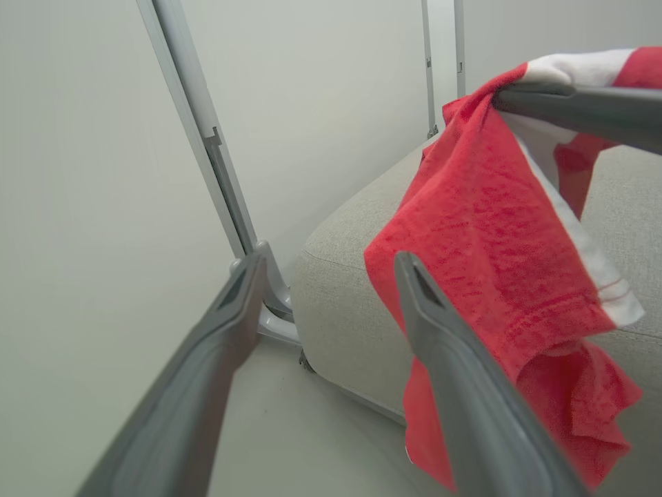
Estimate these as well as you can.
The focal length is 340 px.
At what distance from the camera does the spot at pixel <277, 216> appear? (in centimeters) 80.6 cm
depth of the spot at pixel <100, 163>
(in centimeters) 48.6 cm
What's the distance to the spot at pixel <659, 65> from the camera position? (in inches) 4.7 in
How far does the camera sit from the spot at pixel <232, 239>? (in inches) 27.7 in
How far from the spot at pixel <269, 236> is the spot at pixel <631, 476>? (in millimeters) 695 mm
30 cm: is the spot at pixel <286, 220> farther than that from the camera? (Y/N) Y
